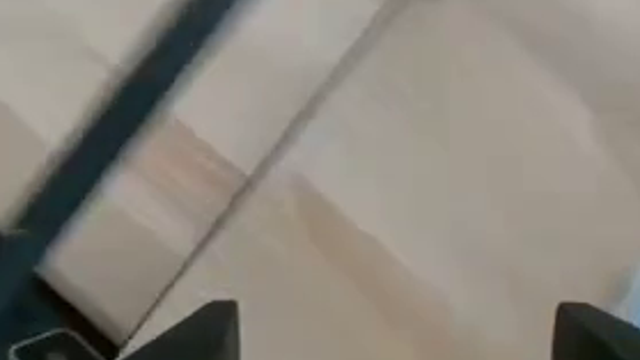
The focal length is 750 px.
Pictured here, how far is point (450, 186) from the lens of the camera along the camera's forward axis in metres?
0.26

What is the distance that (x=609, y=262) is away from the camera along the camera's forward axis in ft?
0.82

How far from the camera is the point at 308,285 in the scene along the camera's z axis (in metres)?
0.27

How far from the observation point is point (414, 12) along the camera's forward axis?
0.27 meters

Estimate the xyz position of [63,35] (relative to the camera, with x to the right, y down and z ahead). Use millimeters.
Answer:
(-118, -66, 344)

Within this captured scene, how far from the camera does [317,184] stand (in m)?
0.27

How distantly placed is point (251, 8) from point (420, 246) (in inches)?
5.30

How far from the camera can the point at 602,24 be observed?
0.974 ft

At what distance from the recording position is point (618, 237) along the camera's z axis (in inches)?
9.81

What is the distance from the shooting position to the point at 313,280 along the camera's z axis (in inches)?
10.62

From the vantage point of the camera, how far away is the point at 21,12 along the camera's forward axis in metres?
0.35

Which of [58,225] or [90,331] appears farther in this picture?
[90,331]

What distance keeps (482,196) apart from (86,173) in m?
0.15

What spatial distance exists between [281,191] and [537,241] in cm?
9.3

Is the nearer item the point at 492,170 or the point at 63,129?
the point at 492,170

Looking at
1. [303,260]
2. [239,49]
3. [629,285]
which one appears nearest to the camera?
[629,285]

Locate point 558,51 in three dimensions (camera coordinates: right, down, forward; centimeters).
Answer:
(9.7, -5.2, 30.0)

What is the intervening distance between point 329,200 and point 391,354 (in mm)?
60

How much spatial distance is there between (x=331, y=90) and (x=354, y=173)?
0.103 feet

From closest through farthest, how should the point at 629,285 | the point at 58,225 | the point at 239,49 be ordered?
the point at 58,225 → the point at 629,285 → the point at 239,49

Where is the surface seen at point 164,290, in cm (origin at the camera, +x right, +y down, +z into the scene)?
(-7.0, 5.0, 33.4)

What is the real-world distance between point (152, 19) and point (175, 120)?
4.7cm

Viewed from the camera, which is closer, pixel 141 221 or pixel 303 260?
pixel 303 260
